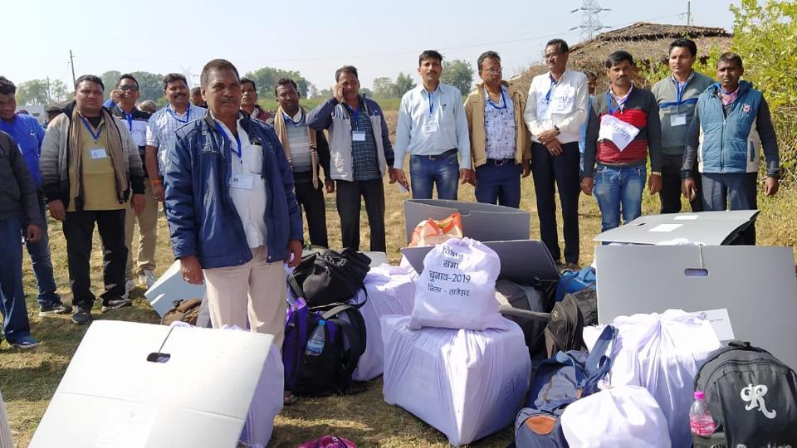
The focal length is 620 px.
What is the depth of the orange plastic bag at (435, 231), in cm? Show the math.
Opposite edges: (408, 243), (462, 230)
Actual span ≈ 35.1 cm
Span in the image = √((462 − 408)² + (243 − 230)²) = 56 px
Distance from the camera = focal length × actual span / span in the image = 620 × 35.1 / 56 = 388.6 cm
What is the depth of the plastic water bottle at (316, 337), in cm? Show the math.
Opposite edges: (322, 319), (313, 356)
Actual span ≈ 20.6 cm
Span in the image = √((322 − 313)² + (356 − 319)²) = 38 px
Distance from the camera = focal length × actual span / span in the image = 620 × 20.6 / 38 = 336.1 cm
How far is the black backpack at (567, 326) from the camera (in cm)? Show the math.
Opposite edges: (592, 286), (547, 357)
Actual span ≈ 43.9 cm
Span in the image = √((592 − 547)² + (357 − 286)²) = 84 px
Distance from the camera = focal length × actual span / span in the image = 620 × 43.9 / 84 = 324.0 cm
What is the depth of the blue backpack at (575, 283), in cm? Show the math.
Opposite edges: (556, 289), (595, 272)
Actual span ≈ 25.7 cm
Span in the image = √((595 − 556)² + (289 − 272)²) = 43 px
Distance from the camera = focal length × actual span / span in the image = 620 × 25.7 / 43 = 370.6 cm
